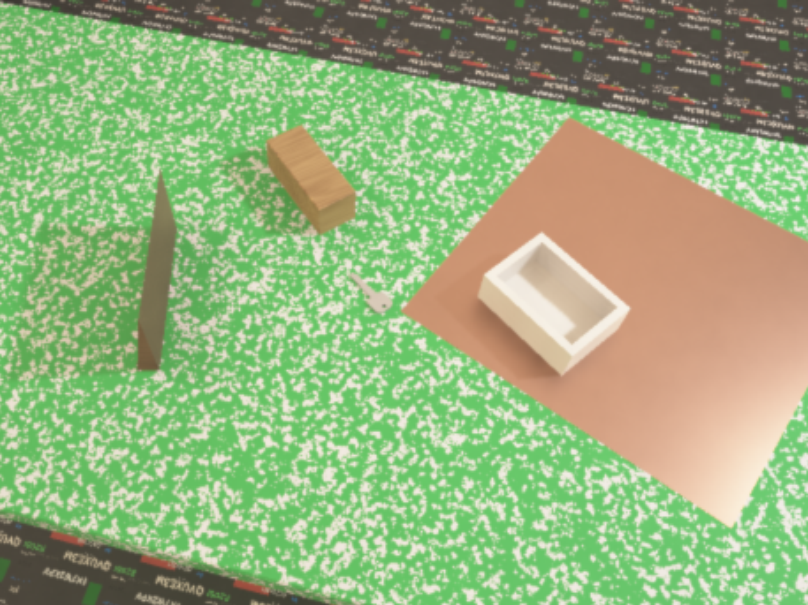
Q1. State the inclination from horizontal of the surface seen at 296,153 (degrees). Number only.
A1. 0

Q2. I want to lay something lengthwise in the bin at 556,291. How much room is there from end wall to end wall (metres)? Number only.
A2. 0.090

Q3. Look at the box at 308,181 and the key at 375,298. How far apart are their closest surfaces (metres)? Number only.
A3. 0.054

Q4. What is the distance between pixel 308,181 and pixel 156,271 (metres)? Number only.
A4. 0.171

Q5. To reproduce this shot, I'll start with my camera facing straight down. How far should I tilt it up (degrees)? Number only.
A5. 32

